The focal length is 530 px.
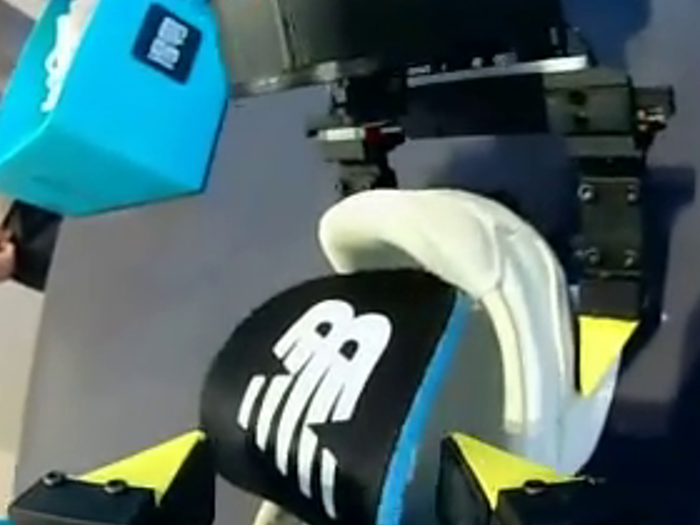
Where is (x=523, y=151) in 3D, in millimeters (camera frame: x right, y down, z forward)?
(86, -54, 246)

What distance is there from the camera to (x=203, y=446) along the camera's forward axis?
11.6cm

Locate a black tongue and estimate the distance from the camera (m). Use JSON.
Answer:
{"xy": [323, 378], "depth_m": 0.120}

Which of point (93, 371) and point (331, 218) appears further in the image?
point (93, 371)

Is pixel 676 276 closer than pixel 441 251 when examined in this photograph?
No

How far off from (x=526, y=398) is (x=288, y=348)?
6.7cm

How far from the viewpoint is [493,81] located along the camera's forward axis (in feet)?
0.464

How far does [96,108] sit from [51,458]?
1.256ft

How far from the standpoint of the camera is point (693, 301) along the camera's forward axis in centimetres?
17.9

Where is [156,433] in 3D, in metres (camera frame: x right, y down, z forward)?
(-0.146, 0.132, 0.371)

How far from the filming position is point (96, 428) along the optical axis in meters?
0.432

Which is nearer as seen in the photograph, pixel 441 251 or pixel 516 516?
pixel 516 516

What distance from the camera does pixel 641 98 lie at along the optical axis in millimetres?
126

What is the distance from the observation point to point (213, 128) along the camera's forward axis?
41.8 cm

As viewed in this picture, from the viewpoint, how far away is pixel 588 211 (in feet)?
0.477

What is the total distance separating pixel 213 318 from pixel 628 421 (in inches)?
10.74

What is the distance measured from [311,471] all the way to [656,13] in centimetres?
25.7

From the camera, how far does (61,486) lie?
0.264 feet

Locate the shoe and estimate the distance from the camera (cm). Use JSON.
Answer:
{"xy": [483, 271], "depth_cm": 13.2}
